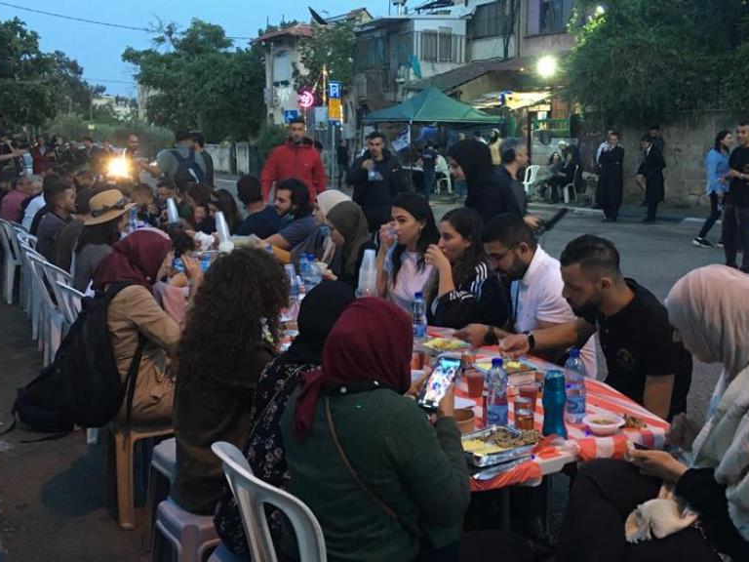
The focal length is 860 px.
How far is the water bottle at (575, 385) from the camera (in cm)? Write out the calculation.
Endpoints: (574, 347), (577, 423)
Actual size ≈ 29.9 cm
Apparent size = sqrt((577 - 574)^2 + (423 - 347)^2) = 76 px
Distance from the camera = focal length * actual size / apparent size = 860 * 29.9 / 76 = 338.3 cm
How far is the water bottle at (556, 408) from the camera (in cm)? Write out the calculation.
Endpoints: (554, 369), (554, 436)
Actual size ≈ 24.8 cm
Apparent size = 436 - 369 = 67 px
Distance from the camera = focal length * actual size / apparent size = 860 * 24.8 / 67 = 318.3 cm
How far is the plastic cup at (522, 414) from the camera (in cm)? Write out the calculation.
Endpoints: (524, 396), (524, 429)
Actual size ≈ 12.7 cm
Apparent size = 429 - 396 = 33 px
Distance from the camera = focal length * actual size / apparent size = 860 * 12.7 / 33 = 331.0 cm
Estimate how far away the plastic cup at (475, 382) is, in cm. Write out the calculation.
Endpoints: (474, 368), (474, 399)
Actual size ≈ 13.5 cm
Apparent size = 399 - 368 = 31 px
Distance from the camera = focal length * actual size / apparent size = 860 * 13.5 / 31 = 374.5 cm
